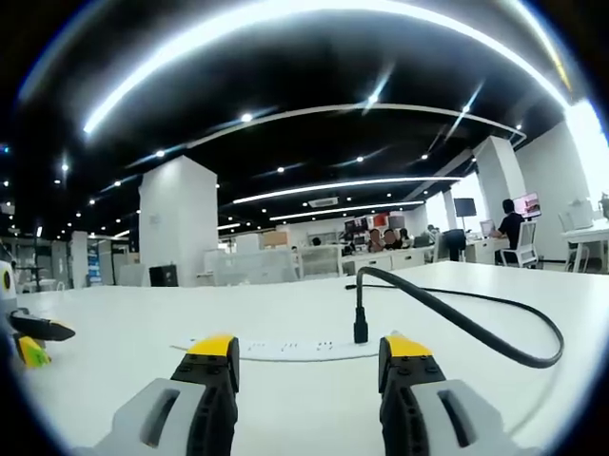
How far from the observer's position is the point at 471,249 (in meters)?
1.96

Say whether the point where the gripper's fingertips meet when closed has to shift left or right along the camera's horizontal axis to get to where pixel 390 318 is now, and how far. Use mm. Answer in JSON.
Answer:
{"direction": "right", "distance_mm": 118}

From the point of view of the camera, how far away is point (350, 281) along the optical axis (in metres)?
0.71

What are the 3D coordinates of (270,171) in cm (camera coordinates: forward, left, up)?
(438.4, 85.7, 162.2)

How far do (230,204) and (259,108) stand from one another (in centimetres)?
317.7

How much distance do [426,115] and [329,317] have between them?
3.81 metres

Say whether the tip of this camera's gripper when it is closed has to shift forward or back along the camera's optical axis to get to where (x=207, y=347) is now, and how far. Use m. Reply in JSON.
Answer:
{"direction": "back", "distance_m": 0.046}

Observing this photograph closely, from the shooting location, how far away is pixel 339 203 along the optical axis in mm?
5204

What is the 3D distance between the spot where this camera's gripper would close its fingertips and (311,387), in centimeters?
7.5

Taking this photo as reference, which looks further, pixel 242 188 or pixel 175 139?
pixel 242 188

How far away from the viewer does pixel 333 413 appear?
0.10 meters

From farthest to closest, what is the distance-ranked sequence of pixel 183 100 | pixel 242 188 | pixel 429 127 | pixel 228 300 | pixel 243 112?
pixel 242 188 → pixel 429 127 → pixel 243 112 → pixel 183 100 → pixel 228 300

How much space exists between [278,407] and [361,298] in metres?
0.15

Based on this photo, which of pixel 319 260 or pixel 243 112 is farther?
pixel 243 112

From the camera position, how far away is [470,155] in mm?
3482

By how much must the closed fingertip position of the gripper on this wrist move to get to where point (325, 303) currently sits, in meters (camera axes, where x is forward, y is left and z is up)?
(0.315, -0.029, -0.085)

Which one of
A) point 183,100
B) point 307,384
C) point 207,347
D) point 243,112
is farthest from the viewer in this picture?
point 243,112

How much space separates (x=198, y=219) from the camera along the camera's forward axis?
9.165ft

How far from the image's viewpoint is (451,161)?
3.88 m

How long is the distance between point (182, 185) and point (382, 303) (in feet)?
9.81

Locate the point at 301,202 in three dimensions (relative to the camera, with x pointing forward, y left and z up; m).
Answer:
(5.159, 0.177, 1.013)

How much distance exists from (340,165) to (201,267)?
11.897ft

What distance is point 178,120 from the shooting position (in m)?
2.12

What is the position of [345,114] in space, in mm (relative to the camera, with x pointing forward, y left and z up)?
(2758, -615, 2073)

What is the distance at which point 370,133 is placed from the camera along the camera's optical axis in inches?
128.54

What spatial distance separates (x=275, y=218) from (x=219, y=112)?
126.92 inches

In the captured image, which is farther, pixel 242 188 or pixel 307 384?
pixel 242 188
